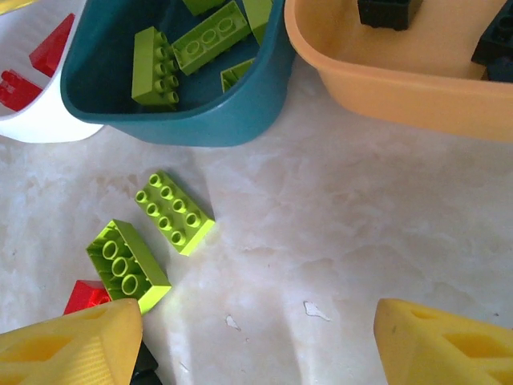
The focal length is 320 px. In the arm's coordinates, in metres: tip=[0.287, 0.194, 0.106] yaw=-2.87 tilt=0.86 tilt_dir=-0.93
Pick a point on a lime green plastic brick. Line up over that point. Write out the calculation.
Lime green plastic brick: pixel (129, 270)
Going straight down, the gripper lands at: (324, 310)
Error right in the image ~ -0.125 m
Error up in the image ~ 0.025 m
Image right, in the arm's axes = (cos(yaw), sin(yaw)) = (cos(-2.87), sin(-2.87)) = (-0.963, -0.268)
Image up, in the arm's axes = (-sin(yaw), cos(yaw)) = (0.268, -0.963)
Move = error right * image right + error up * image up = -0.125 * (-0.963, -0.268) + 0.025 * (0.268, -0.963) = (0.127, 0.009) m
Target = tip + move = (0.287, 0.194) + (0.127, 0.009) = (0.414, 0.203) m
Length of the move = sqrt(0.127**2 + 0.009**2) = 0.127 m
Already lined up (within 0.02 m)? 0.127 >= 0.02, so no
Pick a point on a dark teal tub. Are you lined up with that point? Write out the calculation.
Dark teal tub: pixel (212, 118)
Going straight down, the gripper lands at: (324, 310)
Error right in the image ~ -0.040 m
Error up in the image ~ 0.098 m
Image right, in the arm's axes = (cos(yaw), sin(yaw)) = (cos(-2.87), sin(-2.87)) = (-0.963, -0.268)
Image up, in the arm's axes = (-sin(yaw), cos(yaw)) = (0.268, -0.963)
Move = error right * image right + error up * image up = -0.040 * (-0.963, -0.268) + 0.098 * (0.268, -0.963) = (0.065, -0.084) m
Target = tip + move = (0.287, 0.194) + (0.065, -0.084) = (0.352, 0.110) m
Length of the move = sqrt(0.065**2 + (-0.084)**2) = 0.106 m
Lined up (within 0.02 m)? 0.106 >= 0.02, so no
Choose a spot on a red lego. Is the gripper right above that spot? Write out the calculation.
Red lego: pixel (50, 50)
Going straight down, the gripper lands at: (324, 310)
Error right in the image ~ -0.208 m
Error up in the image ~ 0.212 m
Image right, in the arm's axes = (cos(yaw), sin(yaw)) = (cos(-2.87), sin(-2.87)) = (-0.963, -0.268)
Image up, in the arm's axes = (-sin(yaw), cos(yaw)) = (0.268, -0.963)
Move = error right * image right + error up * image up = -0.208 * (-0.963, -0.268) + 0.212 * (0.268, -0.963) = (0.257, -0.148) m
Target = tip + move = (0.287, 0.194) + (0.257, -0.148) = (0.544, 0.046) m
Length of the move = sqrt(0.257**2 + (-0.148)**2) = 0.297 m
Lined up (within 0.02 m)? 0.297 >= 0.02, so no
